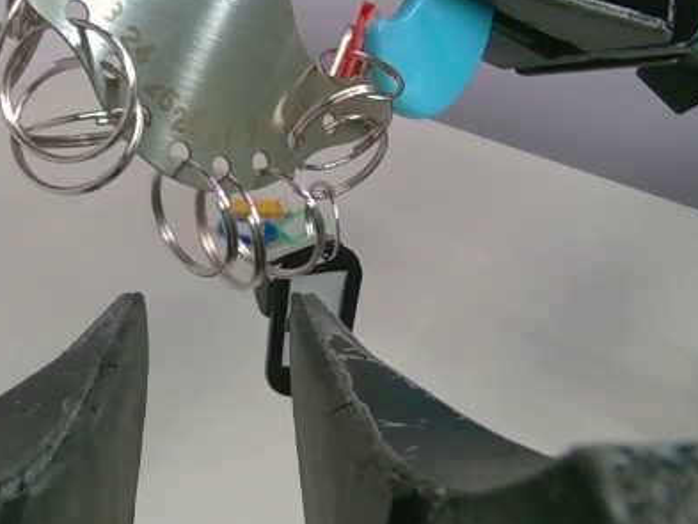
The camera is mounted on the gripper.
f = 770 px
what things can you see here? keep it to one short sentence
a metal plate with rings, a black-framed object, some small colourful pieces, a light blue piece, a red piece and two gripper jaws.
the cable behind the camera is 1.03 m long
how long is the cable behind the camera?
1.03 m
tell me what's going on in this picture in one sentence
a gripper's two dark, scuffed jaws point toward a pale surface, with a numbered metal plate strung with rings hanging in view above them.
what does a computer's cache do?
it keeps often-used data close at hand so it can be fetched faster.
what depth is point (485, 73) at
The camera is 797 millimeters from point (485, 73).
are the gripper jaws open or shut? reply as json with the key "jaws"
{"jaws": "open"}
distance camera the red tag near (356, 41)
Approximately 156 millimeters.
